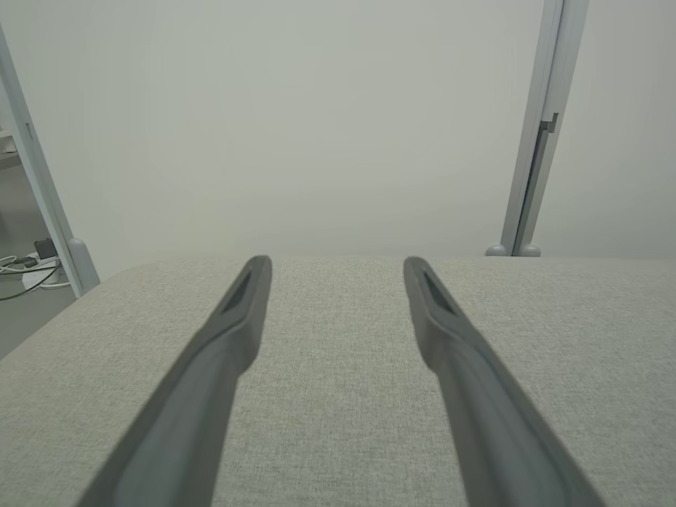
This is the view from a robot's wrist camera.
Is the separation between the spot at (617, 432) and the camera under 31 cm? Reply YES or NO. YES
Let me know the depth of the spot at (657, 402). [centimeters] 22.4 cm
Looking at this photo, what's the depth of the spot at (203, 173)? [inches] 28.8 in
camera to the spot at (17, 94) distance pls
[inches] 27.3 in
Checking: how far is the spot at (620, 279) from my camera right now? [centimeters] 36.6 cm
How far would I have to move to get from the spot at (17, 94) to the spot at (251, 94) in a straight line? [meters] 0.505 m
